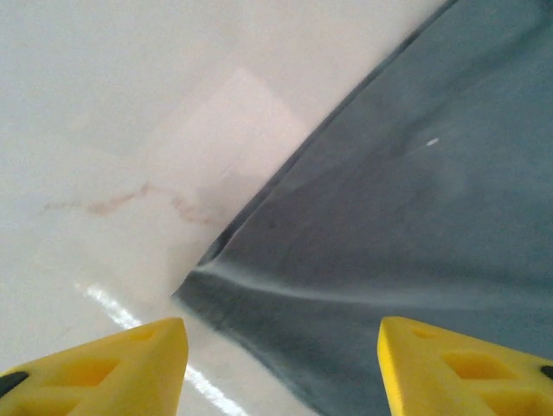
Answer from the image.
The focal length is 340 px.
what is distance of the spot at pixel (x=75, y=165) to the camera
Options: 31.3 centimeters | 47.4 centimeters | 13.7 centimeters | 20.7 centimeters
13.7 centimeters
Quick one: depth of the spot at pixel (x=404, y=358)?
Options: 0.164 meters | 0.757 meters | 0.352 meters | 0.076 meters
0.076 meters
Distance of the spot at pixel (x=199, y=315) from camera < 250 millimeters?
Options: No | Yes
Yes
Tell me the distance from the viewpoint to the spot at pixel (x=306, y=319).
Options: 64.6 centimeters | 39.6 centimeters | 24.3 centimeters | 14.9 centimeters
14.9 centimeters
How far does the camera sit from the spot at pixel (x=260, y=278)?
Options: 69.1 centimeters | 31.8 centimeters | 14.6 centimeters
14.6 centimeters
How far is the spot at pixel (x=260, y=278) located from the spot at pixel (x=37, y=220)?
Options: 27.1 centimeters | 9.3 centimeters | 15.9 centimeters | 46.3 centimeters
9.3 centimeters
